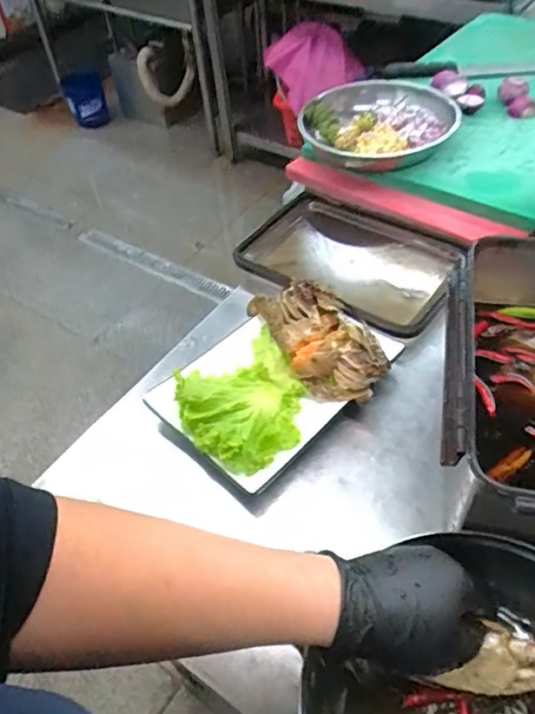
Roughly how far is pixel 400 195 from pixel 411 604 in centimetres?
62.8

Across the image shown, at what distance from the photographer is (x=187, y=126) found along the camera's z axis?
2.614m

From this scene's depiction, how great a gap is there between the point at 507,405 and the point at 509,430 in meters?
0.026

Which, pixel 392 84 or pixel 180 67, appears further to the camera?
pixel 180 67

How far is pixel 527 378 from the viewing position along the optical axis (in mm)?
539

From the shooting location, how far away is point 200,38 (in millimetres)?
2209

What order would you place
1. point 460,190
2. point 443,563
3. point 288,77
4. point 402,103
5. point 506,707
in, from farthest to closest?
point 288,77 → point 402,103 → point 460,190 → point 506,707 → point 443,563

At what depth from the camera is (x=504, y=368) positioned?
1.801 feet

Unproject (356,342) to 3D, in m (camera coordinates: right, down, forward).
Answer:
(0.102, -0.016, 0.638)

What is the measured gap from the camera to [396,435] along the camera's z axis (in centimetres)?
60.2

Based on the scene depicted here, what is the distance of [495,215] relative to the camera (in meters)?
0.770

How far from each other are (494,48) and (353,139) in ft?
1.865

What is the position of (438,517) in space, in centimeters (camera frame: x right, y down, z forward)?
(16.5, 15.5, 54.0)

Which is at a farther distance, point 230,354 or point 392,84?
point 392,84

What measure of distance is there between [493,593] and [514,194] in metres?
0.549

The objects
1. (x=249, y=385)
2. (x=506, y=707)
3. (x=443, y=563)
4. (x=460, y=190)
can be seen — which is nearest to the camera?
(x=443, y=563)

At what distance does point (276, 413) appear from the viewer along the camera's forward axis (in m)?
0.598

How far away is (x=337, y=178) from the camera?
35.09 inches

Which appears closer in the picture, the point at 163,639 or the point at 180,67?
the point at 163,639

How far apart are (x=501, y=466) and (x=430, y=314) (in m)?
0.237

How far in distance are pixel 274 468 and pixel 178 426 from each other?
0.109m

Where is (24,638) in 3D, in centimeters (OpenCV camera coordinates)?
(-12.7, 14.7, 29.3)

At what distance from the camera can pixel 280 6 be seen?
6.789 ft
